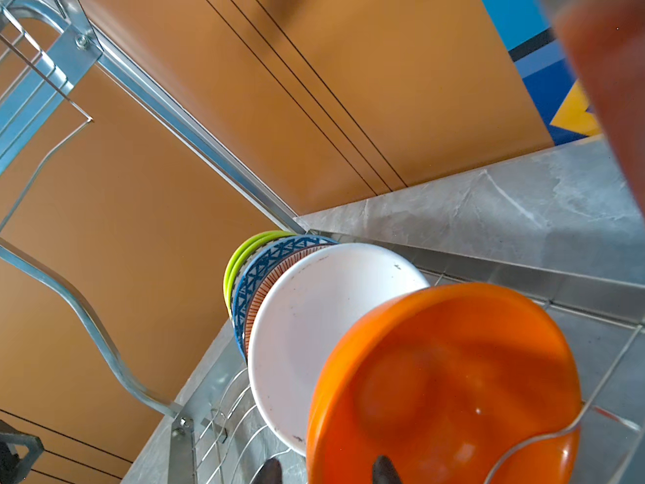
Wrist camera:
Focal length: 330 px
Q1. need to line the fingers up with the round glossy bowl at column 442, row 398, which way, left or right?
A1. Right.

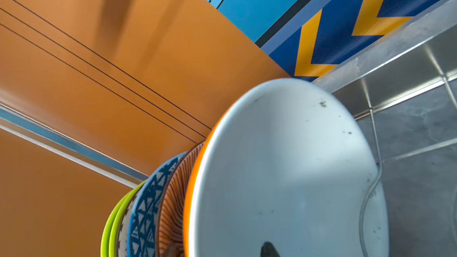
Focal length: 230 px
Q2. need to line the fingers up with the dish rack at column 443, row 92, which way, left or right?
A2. Right.

